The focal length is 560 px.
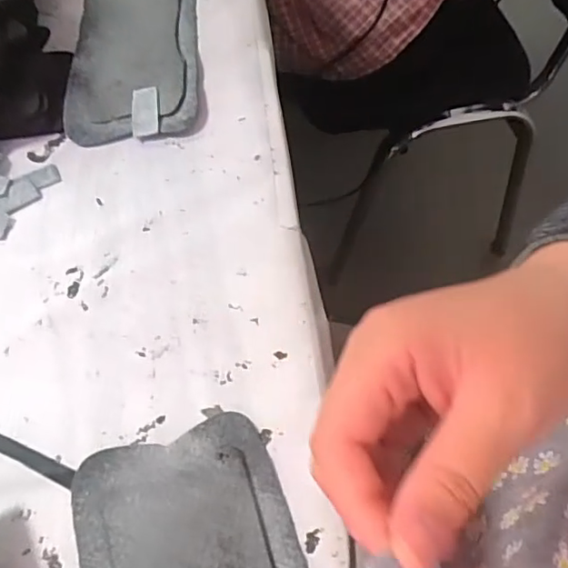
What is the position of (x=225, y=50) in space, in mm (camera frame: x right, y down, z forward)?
(-49, -195, 468)

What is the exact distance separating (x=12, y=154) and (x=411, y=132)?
2.253 feet

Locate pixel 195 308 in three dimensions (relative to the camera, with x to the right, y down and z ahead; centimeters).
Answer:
(-5.3, 1.5, 33.2)

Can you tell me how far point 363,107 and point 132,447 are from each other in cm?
78.4

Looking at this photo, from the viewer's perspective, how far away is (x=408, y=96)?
3.089ft

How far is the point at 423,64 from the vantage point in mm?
916

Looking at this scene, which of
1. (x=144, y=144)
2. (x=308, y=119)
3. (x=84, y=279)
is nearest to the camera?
(x=84, y=279)

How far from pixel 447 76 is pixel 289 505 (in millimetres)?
845

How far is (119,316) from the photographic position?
1.081 feet

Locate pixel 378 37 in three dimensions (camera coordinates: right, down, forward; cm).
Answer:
(13.5, -35.4, 81.1)

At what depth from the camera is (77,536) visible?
26.5 centimetres

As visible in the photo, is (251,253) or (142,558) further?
(251,253)

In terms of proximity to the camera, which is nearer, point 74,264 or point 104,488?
point 104,488

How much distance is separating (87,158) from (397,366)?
0.309m

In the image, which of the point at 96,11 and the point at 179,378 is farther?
the point at 96,11

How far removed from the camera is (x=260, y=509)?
26.9cm

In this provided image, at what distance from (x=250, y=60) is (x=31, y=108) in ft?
0.580

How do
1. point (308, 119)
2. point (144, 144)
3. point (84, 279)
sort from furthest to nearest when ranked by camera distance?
point (308, 119) → point (144, 144) → point (84, 279)

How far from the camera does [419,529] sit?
160 millimetres

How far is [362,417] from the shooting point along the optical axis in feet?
0.571

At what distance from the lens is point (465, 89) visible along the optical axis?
954 millimetres

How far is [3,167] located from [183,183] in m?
0.129

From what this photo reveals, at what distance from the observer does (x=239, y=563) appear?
0.256m
